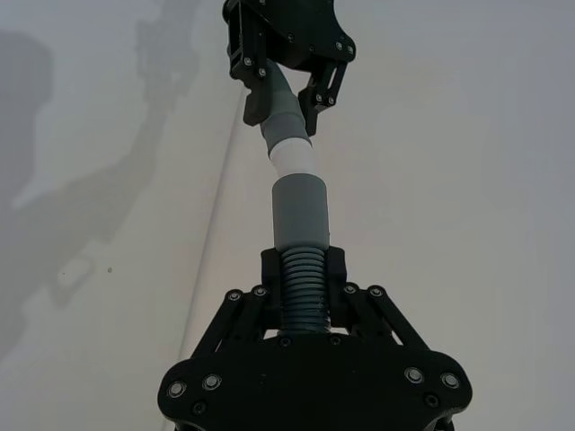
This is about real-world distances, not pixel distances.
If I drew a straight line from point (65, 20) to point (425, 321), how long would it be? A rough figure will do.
~19 in.
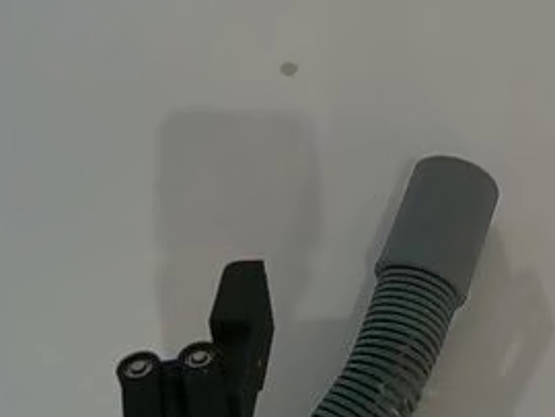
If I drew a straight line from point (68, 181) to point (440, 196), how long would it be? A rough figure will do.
~5 in.
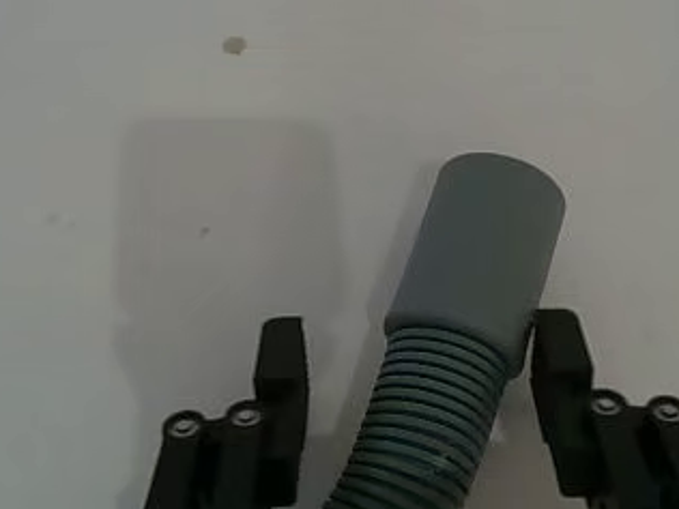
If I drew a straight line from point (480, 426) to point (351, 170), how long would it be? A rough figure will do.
~3 in.
